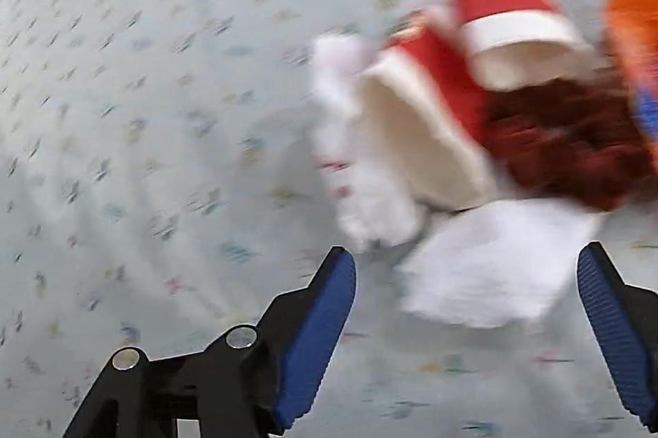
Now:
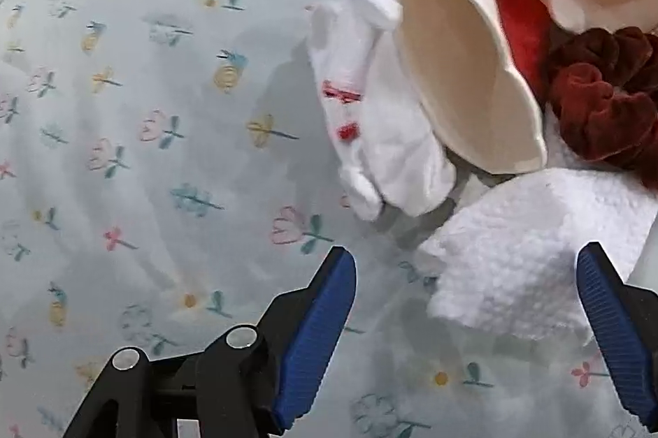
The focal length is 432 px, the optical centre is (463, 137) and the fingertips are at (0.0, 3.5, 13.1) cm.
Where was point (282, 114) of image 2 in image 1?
[297, 181]
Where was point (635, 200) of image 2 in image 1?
[573, 218]
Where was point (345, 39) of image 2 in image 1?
[334, 122]
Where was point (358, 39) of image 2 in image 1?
[339, 124]
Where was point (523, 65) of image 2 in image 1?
[470, 124]
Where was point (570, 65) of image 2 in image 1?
[508, 118]
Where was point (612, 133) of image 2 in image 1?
[543, 169]
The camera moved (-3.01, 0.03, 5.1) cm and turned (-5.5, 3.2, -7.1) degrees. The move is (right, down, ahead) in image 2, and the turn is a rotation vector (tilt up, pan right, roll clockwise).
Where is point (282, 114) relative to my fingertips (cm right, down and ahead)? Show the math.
In image 1: (297, 181)
Lens distortion: too large to triangulate
Estimated depth ≈ 16.5 cm
Right of the camera ≈ -7.4 cm
Down from the camera ≈ -1.0 cm
From the fingertips = (right, down, depth) - fingertips = (-7.4, -1.0, 16.5) - (0.0, 3.5, 13.1) = (-7.4, -4.5, 3.4) cm
Is that point where the fingertips would close? no
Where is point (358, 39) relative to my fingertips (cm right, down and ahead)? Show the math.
In image 1: (339, 124)
Lens distortion: small
Corrected for the turn = (339, 124) rotated by (5.5, -3.2, 7.1) degrees = (316, 64)
Disparity in x = 316 - 358 = -42 px
Pixels from centre = 316 - 463 = -147 px
Depth = (focal length · move right - pixels from centre · move ahead) / disparity = (432 · (-3.01) - (-147) · 5.1) / (-42) = (-1300.32 - (-749.7)) / (-42) = -550.62 / (-42) = 13.1 cm
Right of the camera ≈ -3.3 cm
Down from the camera ≈ -3.1 cm
From the fingertips = (right, down, depth) - fingertips = (-3.3, -3.1, 13.1) - (0.0, 3.5, 13.1) = (-3.3, -6.6, 0.0) cm
Is that point where the fingertips would close? no
